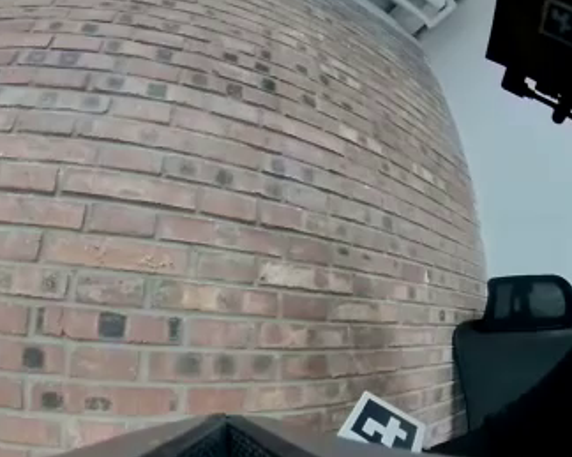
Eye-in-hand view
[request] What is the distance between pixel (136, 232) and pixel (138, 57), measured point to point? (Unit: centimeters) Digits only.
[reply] 41.9
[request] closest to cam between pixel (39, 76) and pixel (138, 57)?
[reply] pixel (39, 76)
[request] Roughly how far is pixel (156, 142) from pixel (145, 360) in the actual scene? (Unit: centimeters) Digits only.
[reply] 39.7
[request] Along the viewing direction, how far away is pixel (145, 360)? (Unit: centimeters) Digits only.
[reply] 33.8
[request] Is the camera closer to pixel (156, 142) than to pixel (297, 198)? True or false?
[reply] True.
